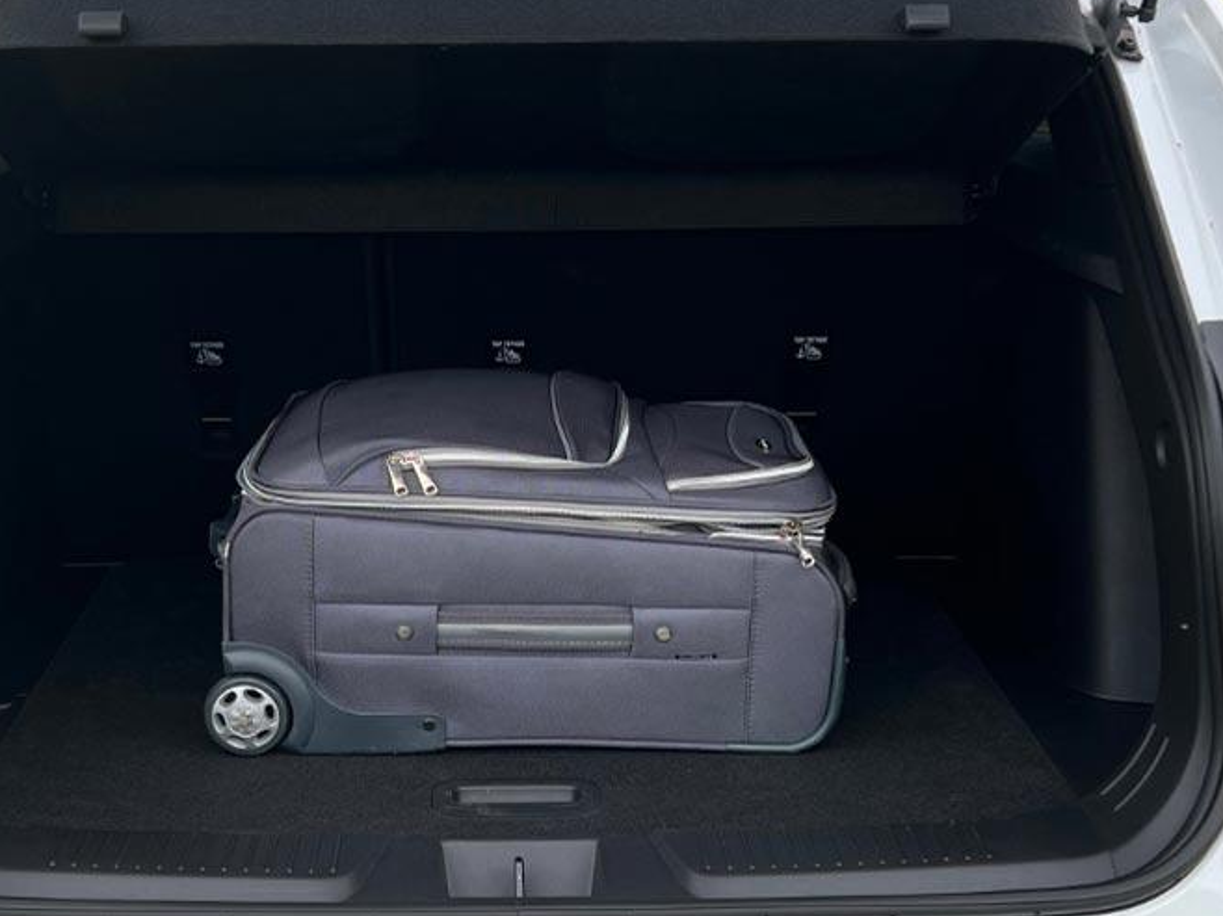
- Find the depth of the gray rolling suitcase at x=528, y=571. (Unit: feet) No need to be exact. Return JSON.
- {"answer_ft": 7}
- Which one is closer to the lens, the surface at x=432, y=563 or the surface at x=861, y=314, in this image? Return JSON.
- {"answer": "surface at x=432, y=563"}
- Estimate the camera's range to the surface at x=802, y=641. (Unit: feet) No need to be exact. Return JSON.
- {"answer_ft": 7}
- From where this photo was taken, how far away is the surface at x=811, y=679? (Unit: feet) No need to be exact. Return JSON.
- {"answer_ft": 7}
